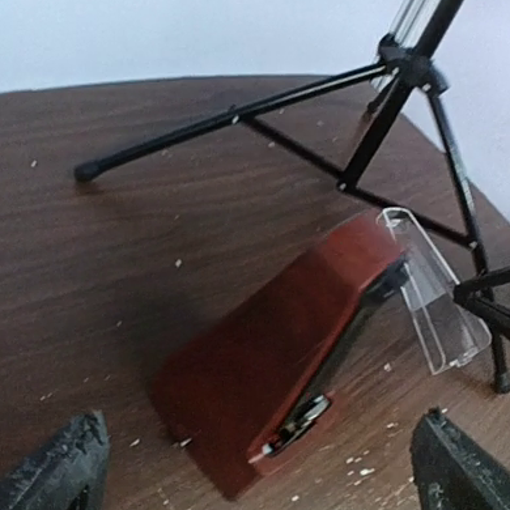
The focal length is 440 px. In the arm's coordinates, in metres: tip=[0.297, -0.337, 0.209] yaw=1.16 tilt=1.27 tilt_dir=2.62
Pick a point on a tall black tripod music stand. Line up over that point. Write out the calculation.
Tall black tripod music stand: pixel (404, 66)
Where the gripper would land: below the picture
Offset right in the picture ≈ 0.135 m
Offset up in the picture ≈ 0.318 m
Picture right, in the arm's axes = (cos(yaw), sin(yaw)) = (cos(1.16), sin(1.16)) = (0.399, 0.917)
Picture up, in the arm's axes = (-sin(yaw), cos(yaw)) = (-0.917, 0.399)
Move = offset right * picture right + offset up * picture up = 0.135 * (0.399, 0.917) + 0.318 * (-0.917, 0.399) = (-0.238, 0.251) m
New position = tip + move = (0.297, -0.337) + (-0.238, 0.251) = (0.059, -0.086) m
Length of the move = sqrt((-0.238)^2 + 0.251^2) = 0.346 m
Lined up before the move (within 0.02 m)? 0.346 >= 0.02, so no
